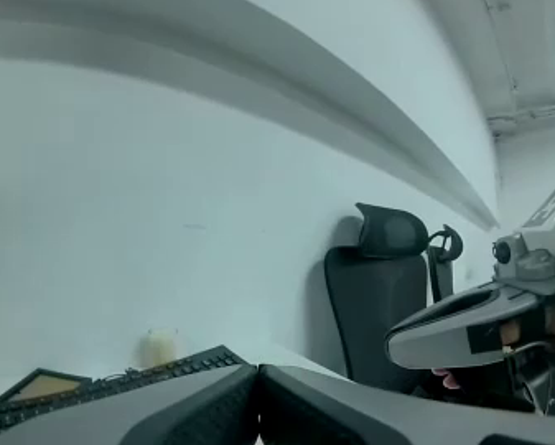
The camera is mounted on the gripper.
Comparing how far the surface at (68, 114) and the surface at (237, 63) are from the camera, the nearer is the surface at (68, 114).
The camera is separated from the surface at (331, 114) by 0.81 m.
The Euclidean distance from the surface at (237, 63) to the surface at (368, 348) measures 0.88 m.
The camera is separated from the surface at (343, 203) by 0.82 m.
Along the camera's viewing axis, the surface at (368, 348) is 0.68 m out.
